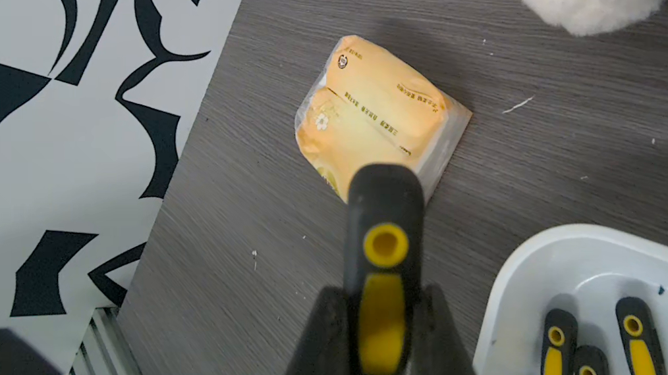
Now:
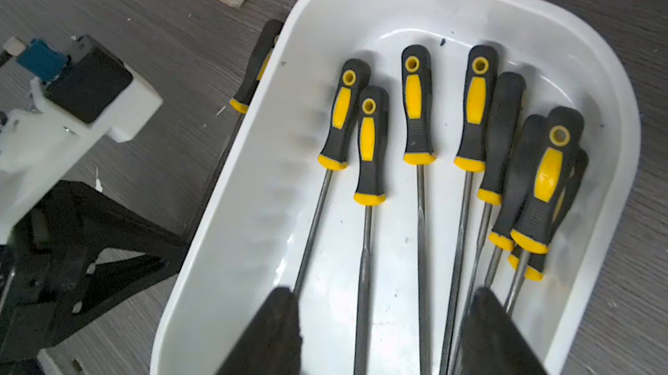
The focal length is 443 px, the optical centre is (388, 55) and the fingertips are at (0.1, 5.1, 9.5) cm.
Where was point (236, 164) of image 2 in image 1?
out of view
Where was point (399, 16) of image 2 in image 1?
[601, 264]
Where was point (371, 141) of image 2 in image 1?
out of view
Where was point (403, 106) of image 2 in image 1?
out of view
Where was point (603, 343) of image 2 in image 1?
out of view
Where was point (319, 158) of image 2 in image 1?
out of view
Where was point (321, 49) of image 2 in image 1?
[520, 306]
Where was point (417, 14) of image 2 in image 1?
[627, 265]
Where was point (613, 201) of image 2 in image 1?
out of view
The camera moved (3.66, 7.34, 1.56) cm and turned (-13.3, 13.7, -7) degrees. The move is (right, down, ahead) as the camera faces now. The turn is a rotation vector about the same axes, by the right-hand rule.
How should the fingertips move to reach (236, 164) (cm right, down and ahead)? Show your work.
In image 1: out of view, so can't triangulate
Depth ≈ 21.7 cm
Right of the camera ≈ -7.4 cm
Down from the camera ≈ 5.0 cm
Offset = (right, down, depth) - fingertips = (-7.4, 5.0, 21.7) - (0.1, 5.1, 9.5) = (-7.5, -0.1, 12.2) cm
Would the fingertips close on that exact spot? no
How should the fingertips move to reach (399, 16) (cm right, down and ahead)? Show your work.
In image 1: (601, 264)
Lens distortion: small, but non-square pixels can throw off triangulation
Depth ≈ 25.2 cm
Right of the camera = (x - centre x) * depth / focal length = (399 - 388) * 25.2 / 443 = 0.6 cm
Down from the camera = (y - centre y) * depth / focal length = (16 - 55) * 25.2 / 443 = -2.2 cm
Offset = (right, down, depth) - fingertips = (0.6, -2.2, 25.2) - (0.1, 5.1, 9.5) = (0.5, -7.3, 15.7) cm
Would the fingertips close on that exact spot? no
